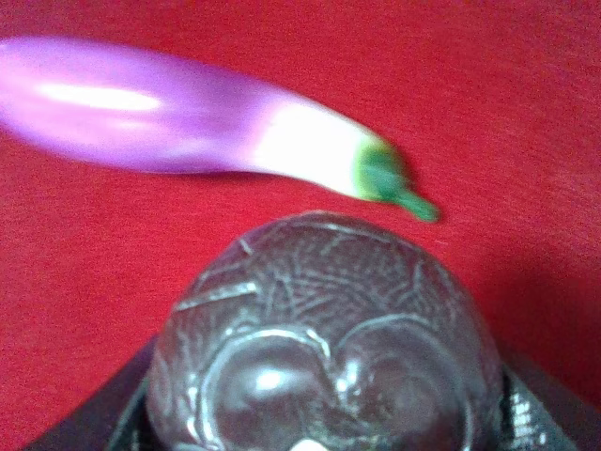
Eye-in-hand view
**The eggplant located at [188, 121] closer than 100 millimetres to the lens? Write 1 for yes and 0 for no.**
0

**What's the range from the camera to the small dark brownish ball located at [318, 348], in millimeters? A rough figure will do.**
In this image, the depth of the small dark brownish ball located at [318, 348] is roughly 78 millimetres.

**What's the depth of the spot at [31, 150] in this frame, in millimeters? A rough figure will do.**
From the lens, the spot at [31, 150] is about 278 millimetres away.

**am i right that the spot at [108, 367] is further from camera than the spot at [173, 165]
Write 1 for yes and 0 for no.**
1

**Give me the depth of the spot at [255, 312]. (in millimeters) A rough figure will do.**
The spot at [255, 312] has a depth from the camera of 81 millimetres.

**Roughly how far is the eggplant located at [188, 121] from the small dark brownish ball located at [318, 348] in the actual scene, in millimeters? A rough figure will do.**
Measured point to point, the eggplant located at [188, 121] and the small dark brownish ball located at [318, 348] are 167 millimetres apart.

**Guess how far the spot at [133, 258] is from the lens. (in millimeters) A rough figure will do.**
Along the camera's viewing axis, the spot at [133, 258] is 286 millimetres out.

